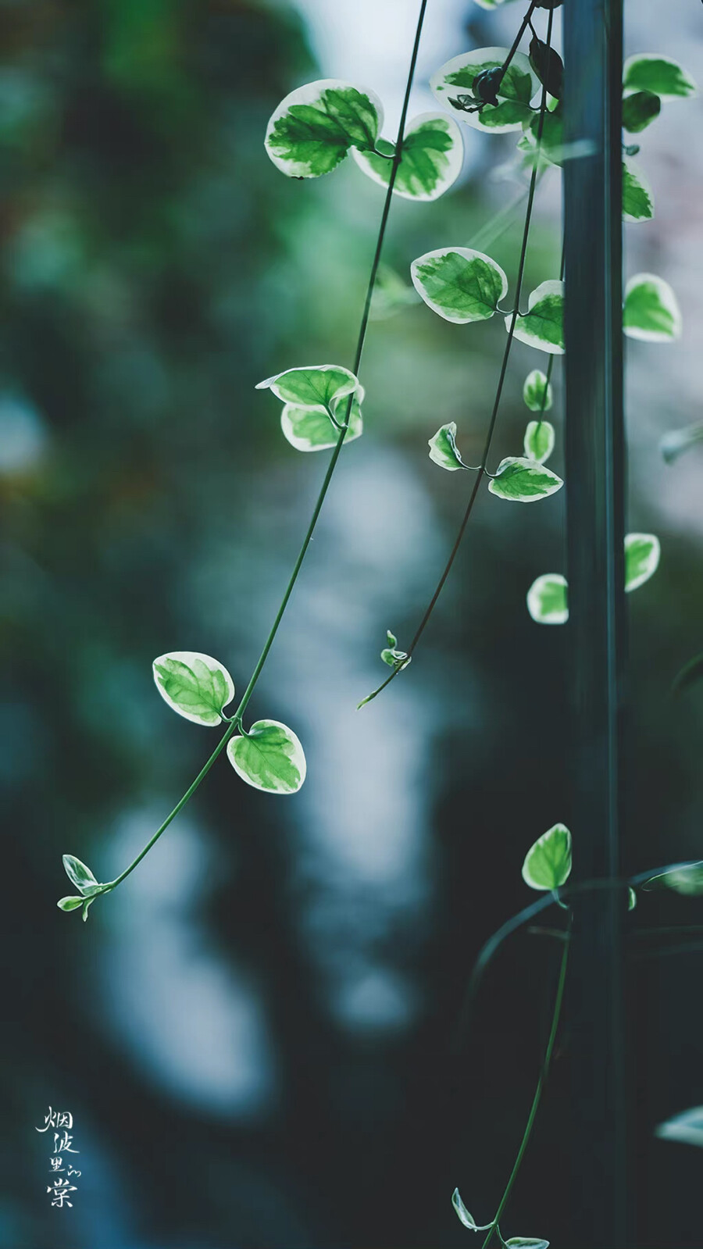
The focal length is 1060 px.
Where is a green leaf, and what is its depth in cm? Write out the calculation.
Position in the image: (321, 126)
Opposite edges: (269, 154), (379, 99)
Size in pixels = sqrt((379 - 269)**2 + (154 - 99)**2) = 123 px
Actual size ~ 3.9 cm
Depth = focal length * actual size / size in pixels = 1060 * 3.9 / 123 = 33.6 cm
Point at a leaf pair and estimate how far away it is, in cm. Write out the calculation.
Position in the image: (357, 131)
Opposite edges: (270, 119), (462, 162)
Size in pixels = sqrt((462 - 270)**2 + (162 - 119)**2) = 197 px
Actual size ~ 6.3 cm
Depth = focal length * actual size / size in pixels = 1060 * 6.3 / 197 = 33.9 cm
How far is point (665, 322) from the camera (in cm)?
40.2
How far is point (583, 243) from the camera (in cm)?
28.1
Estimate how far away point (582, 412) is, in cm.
27.8
